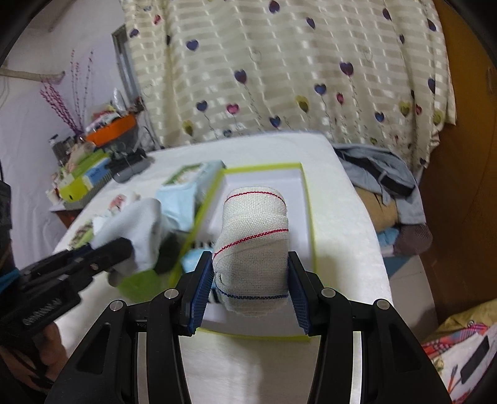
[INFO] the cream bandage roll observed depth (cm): 10.1
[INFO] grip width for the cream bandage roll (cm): 4.2
